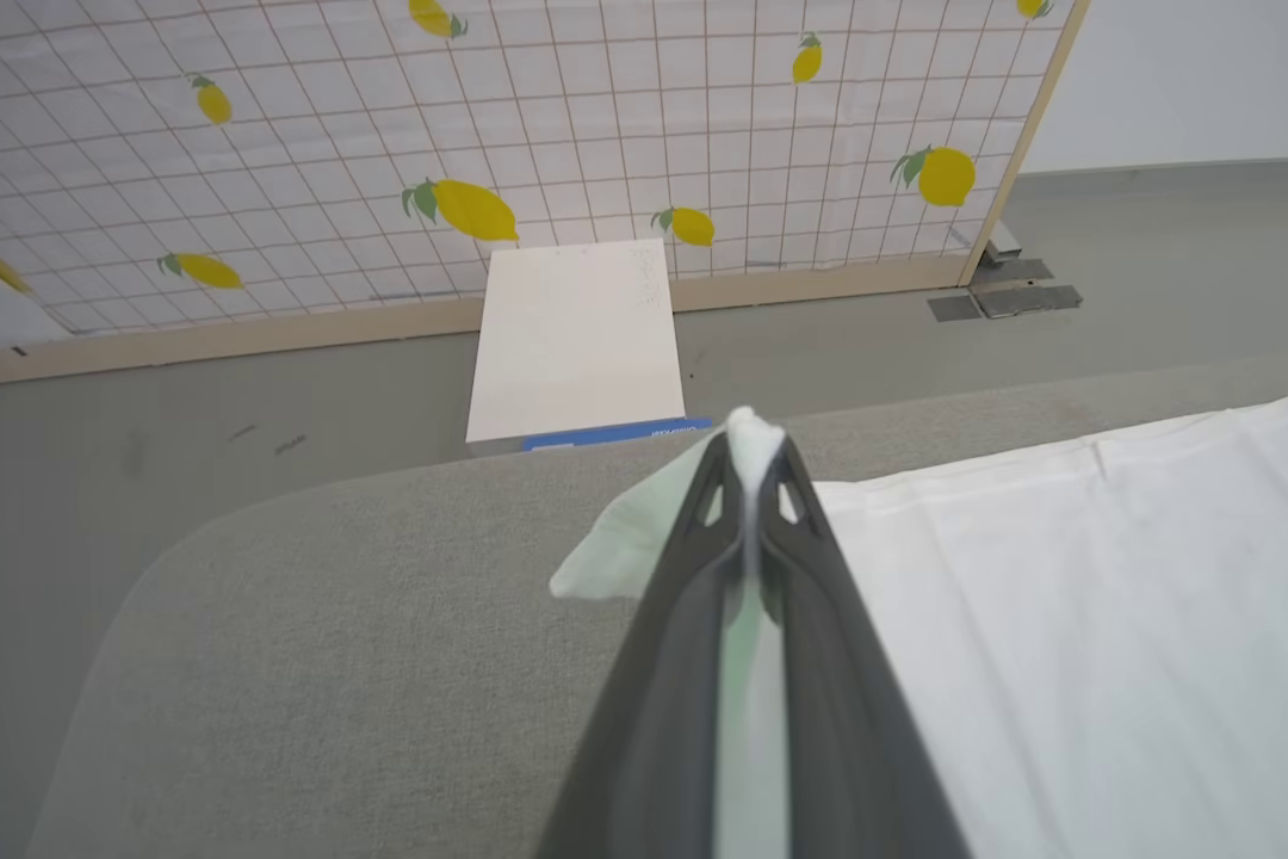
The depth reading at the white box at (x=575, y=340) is 67.3 cm.
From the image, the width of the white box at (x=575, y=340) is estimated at 22.4 cm.
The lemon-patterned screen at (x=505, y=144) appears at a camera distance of 63.7 cm.
